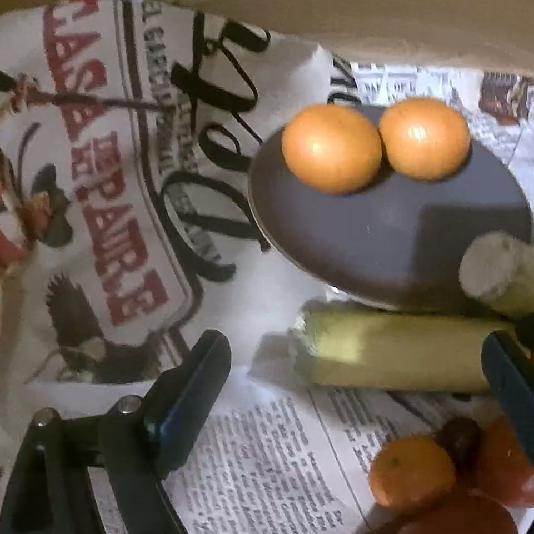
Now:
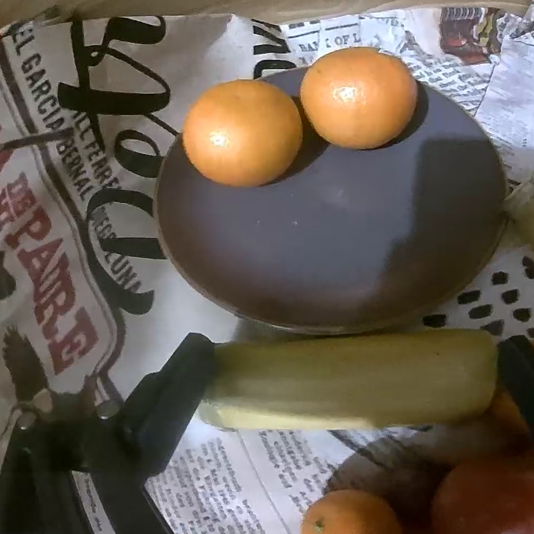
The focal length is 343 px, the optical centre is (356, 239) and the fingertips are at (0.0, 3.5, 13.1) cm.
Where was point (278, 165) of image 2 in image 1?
[360, 181]
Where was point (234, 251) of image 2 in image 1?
[319, 242]
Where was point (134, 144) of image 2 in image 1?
[218, 136]
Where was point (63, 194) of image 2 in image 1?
[144, 164]
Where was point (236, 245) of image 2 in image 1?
[321, 237]
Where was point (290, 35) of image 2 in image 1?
[359, 74]
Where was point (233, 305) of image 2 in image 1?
[325, 281]
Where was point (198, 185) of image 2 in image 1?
[290, 183]
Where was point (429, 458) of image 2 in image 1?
[471, 420]
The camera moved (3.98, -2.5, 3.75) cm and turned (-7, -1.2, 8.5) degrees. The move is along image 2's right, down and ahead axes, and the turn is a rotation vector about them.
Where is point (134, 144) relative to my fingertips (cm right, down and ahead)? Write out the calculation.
Same point in image 1: (218, 136)
Lens distortion: too large to triangulate
Depth by eye ≈ 19.2 cm
Right of the camera ≈ -15.2 cm
Down from the camera ≈ -6.6 cm
Offset = (right, down, depth) − fingertips = (-15.2, -6.6, 19.2) − (0.0, 3.5, 13.1) = (-15.2, -10.1, 6.1) cm
Between the fingers? no
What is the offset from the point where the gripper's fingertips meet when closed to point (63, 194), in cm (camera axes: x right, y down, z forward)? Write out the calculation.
Same point in image 1: (144, 164)
Lens distortion: too large to triangulate
Depth by eye ≈ 16.0 cm
Right of the camera ≈ -19.1 cm
Down from the camera ≈ -2.9 cm
Offset = (right, down, depth) − fingertips = (-19.1, -2.9, 16.0) − (0.0, 3.5, 13.1) = (-19.1, -6.4, 2.9) cm
Between the fingers? no
